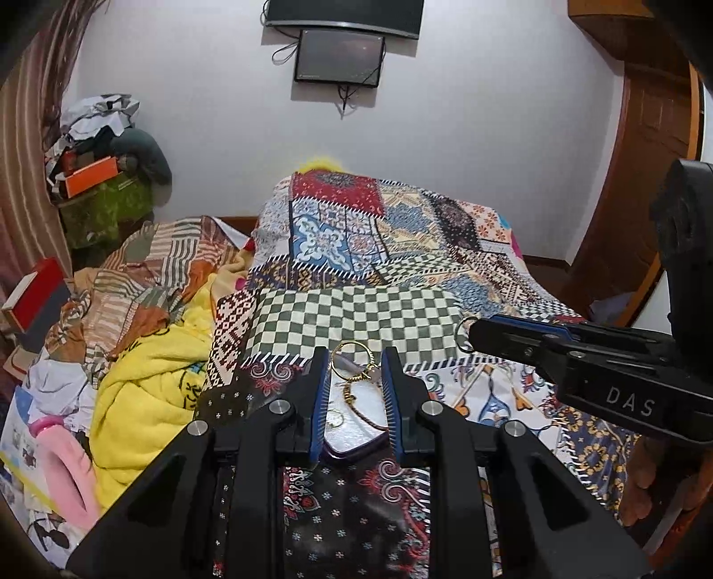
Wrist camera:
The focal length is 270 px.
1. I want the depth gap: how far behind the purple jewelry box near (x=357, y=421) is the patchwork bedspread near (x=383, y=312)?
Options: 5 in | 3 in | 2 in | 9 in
5 in
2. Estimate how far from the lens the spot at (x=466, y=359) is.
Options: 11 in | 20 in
11 in
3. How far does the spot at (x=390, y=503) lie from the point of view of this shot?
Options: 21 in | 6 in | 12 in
6 in
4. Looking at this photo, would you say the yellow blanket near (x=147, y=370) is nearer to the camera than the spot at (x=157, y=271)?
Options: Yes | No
Yes
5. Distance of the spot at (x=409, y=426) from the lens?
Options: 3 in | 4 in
3 in
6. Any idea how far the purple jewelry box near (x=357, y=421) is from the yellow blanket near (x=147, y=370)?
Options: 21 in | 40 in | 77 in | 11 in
11 in
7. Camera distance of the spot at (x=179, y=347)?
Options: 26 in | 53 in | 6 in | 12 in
12 in
